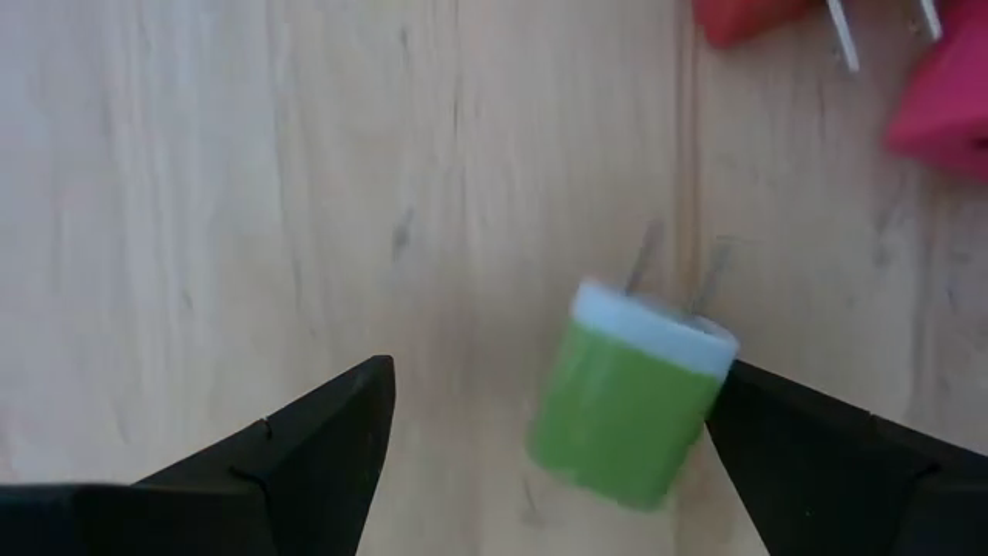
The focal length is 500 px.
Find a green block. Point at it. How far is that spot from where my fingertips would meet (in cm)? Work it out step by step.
Where the fingertips would meet: at (544, 370), depth ≈ 11.0 cm
Green block: at (630, 405), depth ≈ 8.7 cm
Forward = object depth - fingertip depth = 8.7 - 11.0 = -2.3 cm
Right of the fingertips ≈ 1.3 cm
Down from the fingertips ≈ 0.2 cm
Straight-line distance = sqrt(forward^2 + right^2 + down^2) = sqrt((-2.3)^2 + 1.3^2 + 0.2^2) = 2.6 cm
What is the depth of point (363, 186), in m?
0.125
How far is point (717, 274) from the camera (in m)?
0.113
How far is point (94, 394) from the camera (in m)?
0.145
